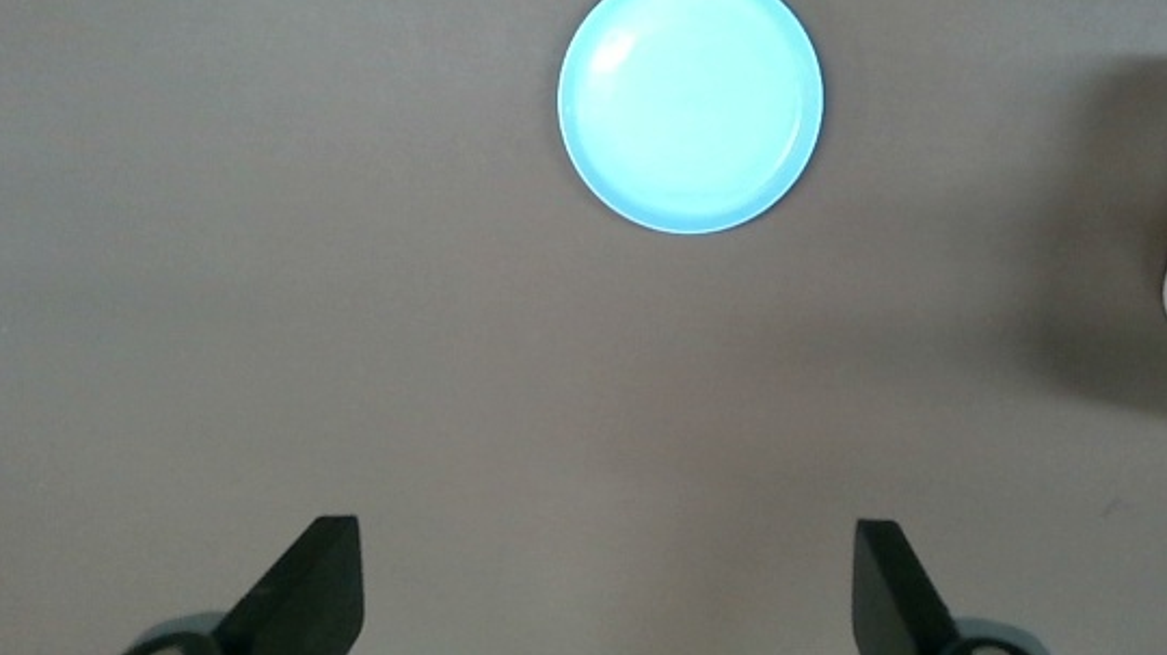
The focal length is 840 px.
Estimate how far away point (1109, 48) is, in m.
0.583
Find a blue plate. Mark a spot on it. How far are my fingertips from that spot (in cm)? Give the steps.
Where the fingertips would meet: pixel (606, 566), depth ~ 16.4 cm
Blue plate: pixel (688, 94), depth ~ 59.5 cm
Forward = object depth - fingertip depth = 59.5 - 16.4 = 43.1 cm
Right of the fingertips ~ 3.1 cm
Down from the fingertips ~ -17.2 cm
Total distance = sqrt(forward**2 + right**2 + down**2) = sqrt(43.1**2 + 3.1**2 + (-17.2)**2) = 46.5 cm
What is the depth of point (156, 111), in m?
0.624
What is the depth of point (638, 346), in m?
0.638
